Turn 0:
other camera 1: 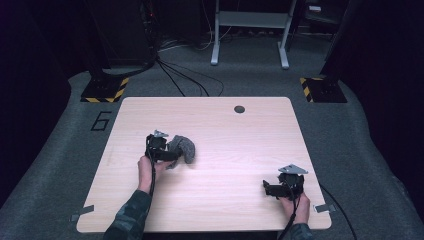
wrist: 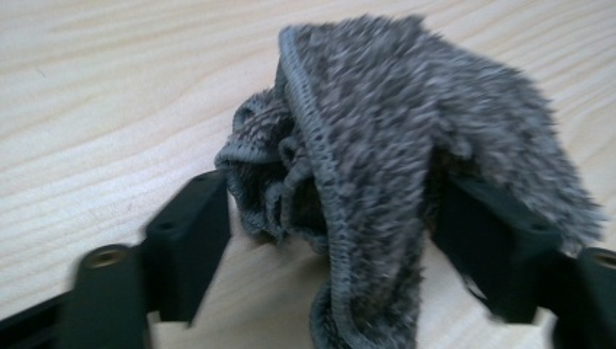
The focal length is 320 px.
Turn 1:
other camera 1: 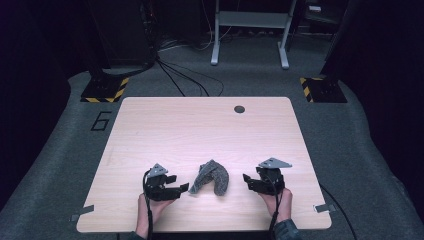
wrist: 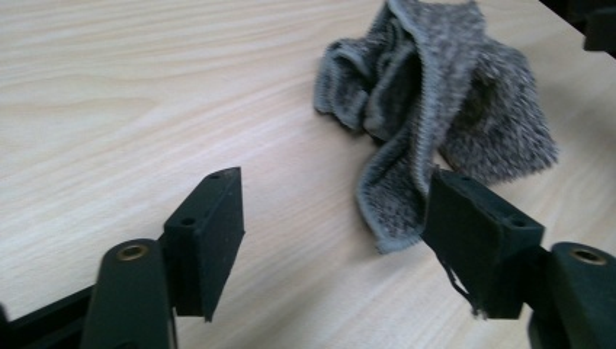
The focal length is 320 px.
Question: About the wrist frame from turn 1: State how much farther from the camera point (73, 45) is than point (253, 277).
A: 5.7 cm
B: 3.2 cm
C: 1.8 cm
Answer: B

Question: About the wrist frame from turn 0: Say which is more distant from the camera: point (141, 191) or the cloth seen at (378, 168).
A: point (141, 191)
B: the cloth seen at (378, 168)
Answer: A

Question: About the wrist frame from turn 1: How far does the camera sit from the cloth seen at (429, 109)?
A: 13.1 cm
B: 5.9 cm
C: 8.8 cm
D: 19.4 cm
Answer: A

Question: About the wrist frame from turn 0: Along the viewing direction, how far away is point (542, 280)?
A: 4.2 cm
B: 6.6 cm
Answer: B

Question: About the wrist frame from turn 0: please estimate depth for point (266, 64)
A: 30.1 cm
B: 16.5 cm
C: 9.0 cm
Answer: B

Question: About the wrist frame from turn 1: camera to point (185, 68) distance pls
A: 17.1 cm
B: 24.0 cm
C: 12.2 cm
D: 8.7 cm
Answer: A

